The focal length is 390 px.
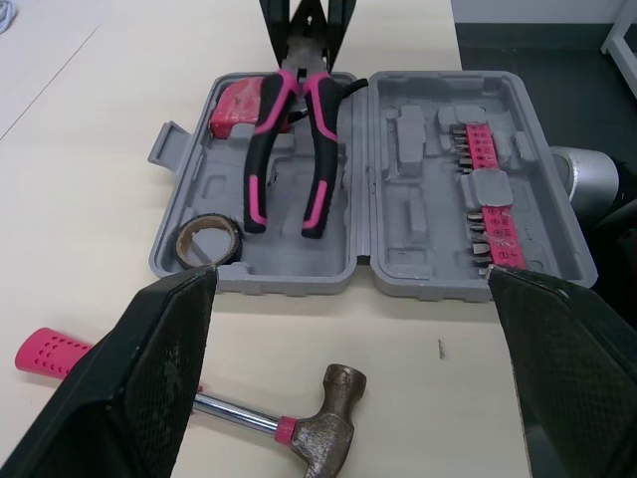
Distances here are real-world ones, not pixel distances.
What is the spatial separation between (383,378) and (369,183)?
11.4cm

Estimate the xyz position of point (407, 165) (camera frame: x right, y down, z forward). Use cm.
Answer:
(5.8, -4.7, 25.5)

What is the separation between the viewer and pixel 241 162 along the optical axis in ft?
0.911

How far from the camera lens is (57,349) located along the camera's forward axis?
20.0 cm

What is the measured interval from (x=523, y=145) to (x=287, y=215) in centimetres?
16.1

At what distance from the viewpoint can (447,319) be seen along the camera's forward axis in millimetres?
221

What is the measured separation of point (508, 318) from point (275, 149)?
0.217 metres

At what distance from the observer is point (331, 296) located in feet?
0.756

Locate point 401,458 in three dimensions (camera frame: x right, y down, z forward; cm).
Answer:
(3.8, 10.0, 17.7)

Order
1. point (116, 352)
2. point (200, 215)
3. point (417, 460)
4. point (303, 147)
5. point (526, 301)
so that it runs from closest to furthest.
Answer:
1. point (116, 352)
2. point (526, 301)
3. point (417, 460)
4. point (200, 215)
5. point (303, 147)

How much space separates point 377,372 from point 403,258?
0.064 metres

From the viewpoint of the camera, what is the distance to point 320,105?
0.236m

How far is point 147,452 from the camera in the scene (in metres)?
0.061

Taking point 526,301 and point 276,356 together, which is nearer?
point 526,301

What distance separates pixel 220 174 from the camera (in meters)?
0.273

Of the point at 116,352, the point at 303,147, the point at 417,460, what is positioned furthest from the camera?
the point at 303,147

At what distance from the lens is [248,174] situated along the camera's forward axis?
0.764 ft

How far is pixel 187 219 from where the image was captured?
0.800ft

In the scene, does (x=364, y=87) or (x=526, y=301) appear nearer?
(x=526, y=301)

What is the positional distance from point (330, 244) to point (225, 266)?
6.3cm

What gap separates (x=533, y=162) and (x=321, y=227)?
0.470ft

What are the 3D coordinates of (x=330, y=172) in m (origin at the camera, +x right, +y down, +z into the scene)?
(0.008, -0.039, 0.232)

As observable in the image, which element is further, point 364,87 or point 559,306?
point 364,87
